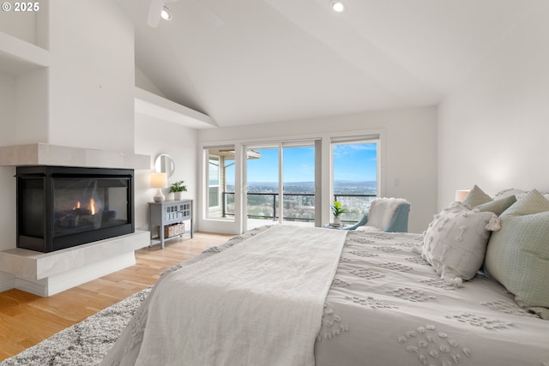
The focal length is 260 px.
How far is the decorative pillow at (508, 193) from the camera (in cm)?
182.9
